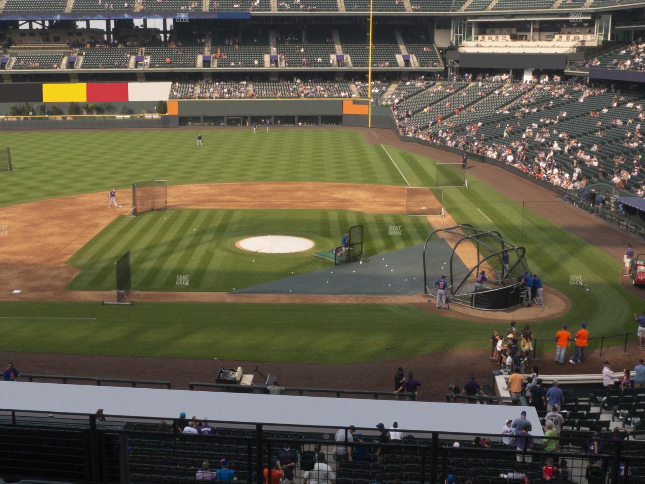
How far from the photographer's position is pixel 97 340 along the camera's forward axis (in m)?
24.4

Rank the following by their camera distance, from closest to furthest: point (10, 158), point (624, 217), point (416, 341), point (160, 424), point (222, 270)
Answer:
point (160, 424)
point (416, 341)
point (222, 270)
point (624, 217)
point (10, 158)

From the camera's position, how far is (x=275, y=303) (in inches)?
1112

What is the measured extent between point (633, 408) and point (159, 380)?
40.0ft

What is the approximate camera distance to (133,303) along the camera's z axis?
27895mm

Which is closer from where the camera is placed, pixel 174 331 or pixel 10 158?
pixel 174 331

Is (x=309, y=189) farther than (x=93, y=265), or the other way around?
(x=309, y=189)

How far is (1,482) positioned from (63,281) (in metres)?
22.7

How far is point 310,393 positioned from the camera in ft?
68.4

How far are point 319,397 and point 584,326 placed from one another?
10.9 meters

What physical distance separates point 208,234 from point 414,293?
41.2 ft

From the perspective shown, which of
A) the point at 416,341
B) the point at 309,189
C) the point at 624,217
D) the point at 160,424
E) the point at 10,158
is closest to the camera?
the point at 160,424

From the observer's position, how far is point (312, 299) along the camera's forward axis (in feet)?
94.4

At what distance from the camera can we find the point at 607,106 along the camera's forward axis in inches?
2406

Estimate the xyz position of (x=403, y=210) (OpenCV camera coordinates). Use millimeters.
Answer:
(4700, -1832, 43844)

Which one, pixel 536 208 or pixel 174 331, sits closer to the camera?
pixel 174 331

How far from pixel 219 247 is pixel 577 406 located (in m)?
20.4

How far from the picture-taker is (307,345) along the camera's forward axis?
79.7 ft

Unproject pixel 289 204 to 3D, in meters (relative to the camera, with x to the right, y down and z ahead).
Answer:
(-2.00, -2.23, 44.74)

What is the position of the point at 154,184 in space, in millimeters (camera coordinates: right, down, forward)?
(-10685, -3683, 47185)

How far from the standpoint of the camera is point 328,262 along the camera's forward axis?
33.3 meters

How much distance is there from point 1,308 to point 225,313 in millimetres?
8427

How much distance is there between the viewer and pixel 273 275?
103ft
